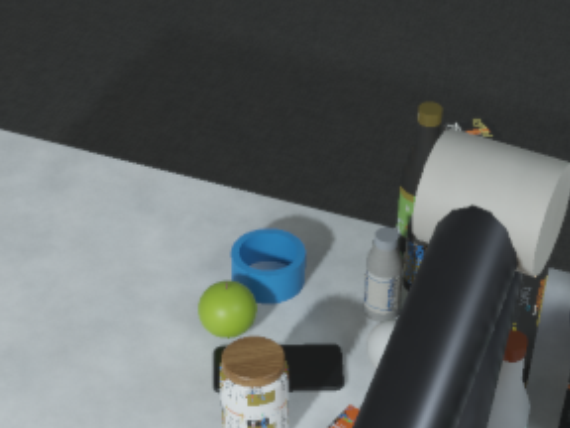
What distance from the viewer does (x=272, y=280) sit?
1569 millimetres

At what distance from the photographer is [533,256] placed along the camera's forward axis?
3.083 ft

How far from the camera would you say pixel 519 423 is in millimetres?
1246

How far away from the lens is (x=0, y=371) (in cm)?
149.7

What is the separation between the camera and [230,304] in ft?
4.92

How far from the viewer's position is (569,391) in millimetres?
1340

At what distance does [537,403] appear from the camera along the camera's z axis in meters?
1.45

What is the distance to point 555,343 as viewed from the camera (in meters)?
1.53
